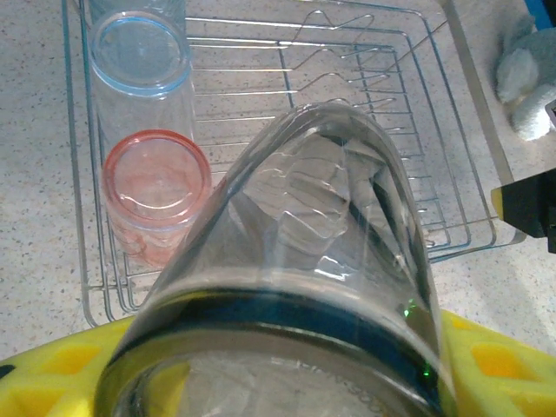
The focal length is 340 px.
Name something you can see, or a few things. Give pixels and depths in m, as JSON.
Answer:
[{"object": "white plush toy", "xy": [526, 82], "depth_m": 0.504}, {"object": "red-pink cup", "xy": [157, 186], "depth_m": 0.194}, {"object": "rack", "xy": [365, 104], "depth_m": 0.456}, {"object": "blue-rimmed cup", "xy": [140, 54], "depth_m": 0.206}]

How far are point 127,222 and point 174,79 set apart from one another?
96mm

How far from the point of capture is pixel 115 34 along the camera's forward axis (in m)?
0.203

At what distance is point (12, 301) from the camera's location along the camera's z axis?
0.291 metres

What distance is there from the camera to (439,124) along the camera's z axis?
489mm

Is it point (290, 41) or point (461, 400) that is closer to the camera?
point (461, 400)

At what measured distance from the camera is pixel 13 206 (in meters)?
0.308

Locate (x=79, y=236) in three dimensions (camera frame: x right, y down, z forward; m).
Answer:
(-0.188, 0.027, 0.318)

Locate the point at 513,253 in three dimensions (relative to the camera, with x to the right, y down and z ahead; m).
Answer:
(0.332, 0.064, 0.472)

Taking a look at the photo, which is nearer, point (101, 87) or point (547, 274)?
point (101, 87)

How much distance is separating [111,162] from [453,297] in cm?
41.7

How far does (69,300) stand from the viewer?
0.303 m

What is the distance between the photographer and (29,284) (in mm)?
297

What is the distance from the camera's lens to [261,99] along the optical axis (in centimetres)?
41.2

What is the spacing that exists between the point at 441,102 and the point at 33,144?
52.3 centimetres

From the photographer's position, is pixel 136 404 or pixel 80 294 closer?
pixel 136 404

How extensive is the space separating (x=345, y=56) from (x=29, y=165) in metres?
0.398

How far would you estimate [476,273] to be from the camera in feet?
1.457
